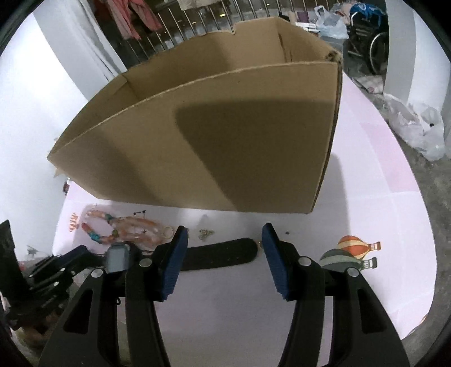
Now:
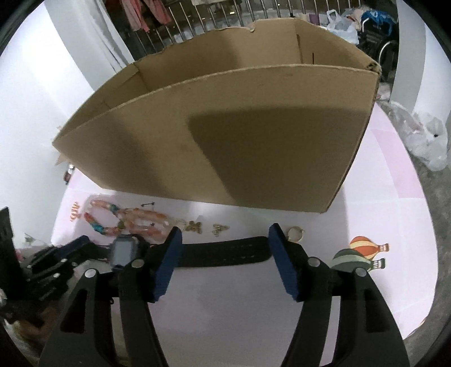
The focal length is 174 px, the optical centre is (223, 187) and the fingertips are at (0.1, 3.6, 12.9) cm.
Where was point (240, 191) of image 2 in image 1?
[226, 195]
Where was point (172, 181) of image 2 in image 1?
[163, 188]
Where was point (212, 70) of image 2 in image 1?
[197, 76]
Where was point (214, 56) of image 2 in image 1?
[199, 61]
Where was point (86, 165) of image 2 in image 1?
[81, 177]
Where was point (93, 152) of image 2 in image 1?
[88, 163]
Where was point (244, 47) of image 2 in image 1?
[227, 50]
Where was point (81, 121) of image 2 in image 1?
[75, 133]
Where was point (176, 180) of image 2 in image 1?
[167, 187]
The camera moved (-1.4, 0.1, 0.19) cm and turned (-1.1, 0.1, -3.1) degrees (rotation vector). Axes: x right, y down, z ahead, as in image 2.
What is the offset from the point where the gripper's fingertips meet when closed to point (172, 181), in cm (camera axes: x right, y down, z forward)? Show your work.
Same point in image 1: (163, 188)
Lens distortion: too large to triangulate
Estimated depth ≈ 13.5 cm
Right of the camera = (x − centre x) × depth ÷ focal length = (172 − 223) × 13.5 ÷ 174 = -4.0 cm
Down from the camera = (y − centre y) × depth ÷ focal length = (181 − 187) × 13.5 ÷ 174 = -0.5 cm
From the fingertips = (right, down, depth) − fingertips = (-4.0, -0.5, 13.5) − (0.1, 3.6, 12.9) = (-4.1, -4.1, 0.6) cm
Between the fingers? no
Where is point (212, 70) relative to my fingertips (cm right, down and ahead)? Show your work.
Same point in image 1: (197, 76)
Lens distortion: too large to triangulate
Estimated depth ≈ 23.9 cm
Right of the camera ≈ -1.8 cm
Down from the camera ≈ -19.2 cm
From the fingertips = (right, down, depth) − fingertips = (-1.8, -19.2, 23.9) − (0.1, 3.6, 12.9) = (-1.9, -22.8, 11.0) cm
Between the fingers? no
